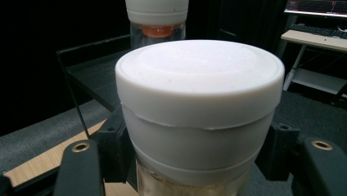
[request] does the spot at pixel (233, 67) sit closer to the lens than the spot at pixel (102, 86) does
Answer yes or no.
[reply] yes
[request] Quick one: depth of the spot at pixel (330, 88)? In centimetres, please. Roughly is fine. Say it as you would aloud.
[reply] one hundred fifty-four centimetres
[request] How far back from the lens is the spot at pixel (97, 95)? In centimetres, please. Roughly is fine. Say it as you would aloud.
[reply] twenty-one centimetres
[request] Could you check which is nearer to the camera, the spot at pixel (247, 17) or the spot at pixel (327, 86)?
[reply] the spot at pixel (327, 86)
